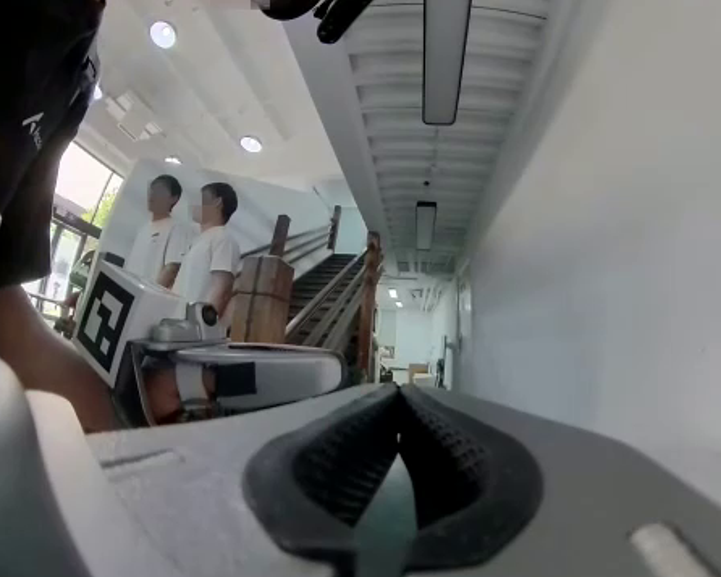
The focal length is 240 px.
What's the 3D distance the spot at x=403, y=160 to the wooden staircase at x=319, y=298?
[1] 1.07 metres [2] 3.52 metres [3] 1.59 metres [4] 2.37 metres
3
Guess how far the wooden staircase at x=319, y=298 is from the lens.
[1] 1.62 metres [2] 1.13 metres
1
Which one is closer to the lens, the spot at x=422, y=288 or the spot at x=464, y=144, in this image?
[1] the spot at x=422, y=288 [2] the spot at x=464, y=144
2
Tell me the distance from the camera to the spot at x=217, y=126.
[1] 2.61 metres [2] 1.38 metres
1
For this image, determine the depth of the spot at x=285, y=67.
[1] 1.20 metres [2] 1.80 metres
2
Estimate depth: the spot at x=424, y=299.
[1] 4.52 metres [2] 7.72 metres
1
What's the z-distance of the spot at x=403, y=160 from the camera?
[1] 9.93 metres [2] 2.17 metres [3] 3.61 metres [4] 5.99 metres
2
